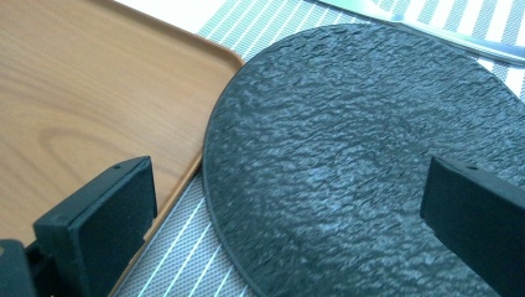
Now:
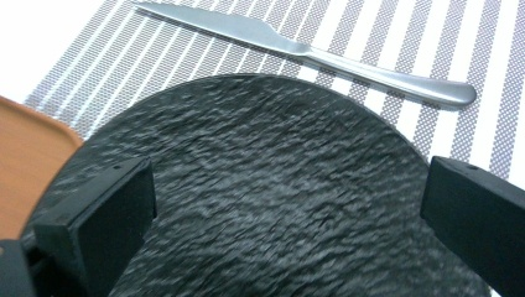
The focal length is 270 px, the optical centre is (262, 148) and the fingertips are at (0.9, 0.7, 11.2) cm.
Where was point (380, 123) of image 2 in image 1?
[468, 61]
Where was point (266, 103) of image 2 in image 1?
[380, 45]
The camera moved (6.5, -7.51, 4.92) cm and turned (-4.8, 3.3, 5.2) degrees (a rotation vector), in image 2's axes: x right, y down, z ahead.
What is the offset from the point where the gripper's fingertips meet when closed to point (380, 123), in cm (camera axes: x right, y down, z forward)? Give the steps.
In image 1: (468, 61)
Lens distortion: small
Corrected for the turn = (468, 61) rotated by (4.8, -3.3, -5.2) degrees = (441, 22)
Disparity in y = 22 - 123 = -101 px
Pixels from centre = 22 - 148 = -126 px
Depth = (focal length * move down - pixels from centre * move ahead) / disparity = (270 * (-7.51) - (-126) * 4.92) / (-101) = (-2027.7 - (-619.92)) / (-101) = -1407.78 / (-101) = 13.9 cm
Right of the camera = (x - centre x) * depth / focal length = (380 - 262) * 13.9 / 270 = 6.1 cm
Down from the camera = (y - centre y) * depth / focal length = (123 - 148) * 13.9 / 270 = -1.3 cm
From the fingertips = (right, down, depth) - fingertips = (6.1, -1.3, 13.9) - (0.9, 0.7, 11.2) = (5.2, -2.0, 2.7) cm
Between the fingers? no
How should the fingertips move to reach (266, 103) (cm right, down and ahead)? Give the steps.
In image 1: (380, 45)
Lens distortion: small
Corrected for the turn = (380, 45) rotated by (4.8, -3.3, -5.2) degrees = (355, 11)
Disparity in y = 11 - 103 = -92 px
Pixels from centre = 11 - 148 = -137 px
Depth = (focal length * move down - pixels from centre * move ahead) / disparity = (270 * (-7.51) - (-137) * 4.92) / (-92) = (-2027.7 - (-674.04)) / (-92) = -1353.66 / (-92) = 14.7 cm
Right of the camera = (x - centre x) * depth / focal length = (266 - 262) * 14.7 / 270 = 0.2 cm
Down from the camera = (y - centre y) * depth / focal length = (103 - 148) * 14.7 / 270 = -2.5 cm
From the fingertips = (right, down, depth) - fingertips = (0.2, -2.5, 14.7) - (0.9, 0.7, 11.2) = (-0.7, -3.2, 3.5) cm
Between the fingers? no
